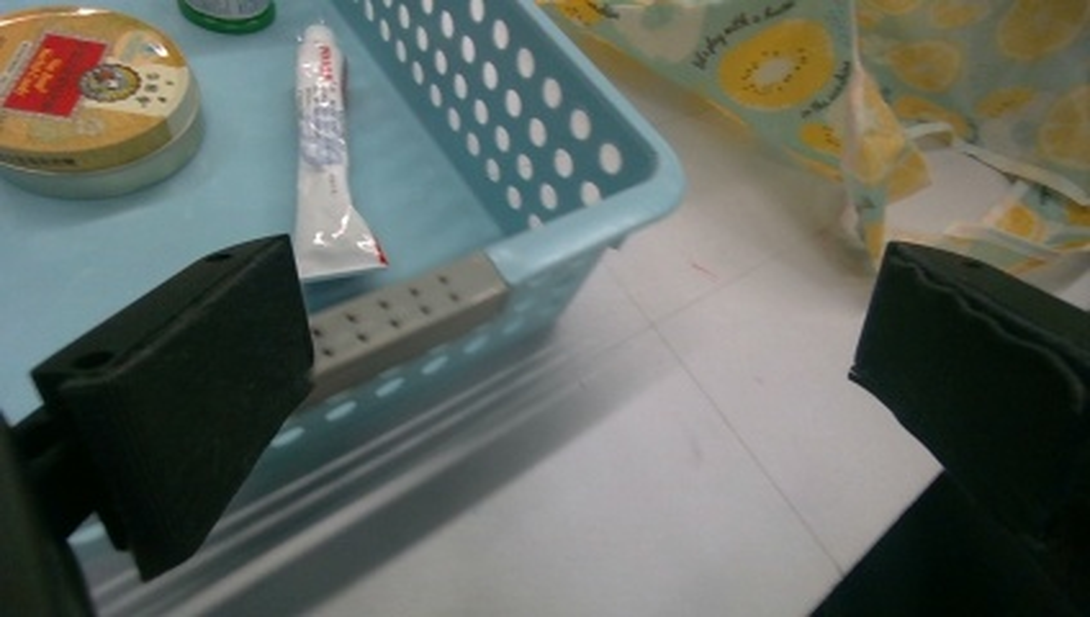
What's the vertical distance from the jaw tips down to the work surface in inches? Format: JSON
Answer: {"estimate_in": 3.6}
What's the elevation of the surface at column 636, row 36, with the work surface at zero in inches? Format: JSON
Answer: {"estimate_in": 1.5}
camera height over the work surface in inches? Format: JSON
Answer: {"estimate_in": 7.0}
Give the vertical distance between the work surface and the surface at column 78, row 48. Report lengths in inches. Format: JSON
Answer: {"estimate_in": 1.1}
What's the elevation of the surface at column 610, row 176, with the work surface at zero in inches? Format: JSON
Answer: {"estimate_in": 2.6}
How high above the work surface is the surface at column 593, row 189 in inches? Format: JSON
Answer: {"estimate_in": 2.3}
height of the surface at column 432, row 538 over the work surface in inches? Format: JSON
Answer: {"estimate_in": 0.0}
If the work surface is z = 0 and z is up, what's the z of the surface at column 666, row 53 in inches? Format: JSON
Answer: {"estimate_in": 1.5}
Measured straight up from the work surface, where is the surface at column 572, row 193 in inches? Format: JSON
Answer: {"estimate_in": 1.9}
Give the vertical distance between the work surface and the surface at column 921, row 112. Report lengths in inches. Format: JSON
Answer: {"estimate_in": 0.0}
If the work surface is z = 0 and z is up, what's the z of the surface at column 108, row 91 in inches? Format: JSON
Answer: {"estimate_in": 1.0}
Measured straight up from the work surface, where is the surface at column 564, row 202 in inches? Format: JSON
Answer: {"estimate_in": 1.7}
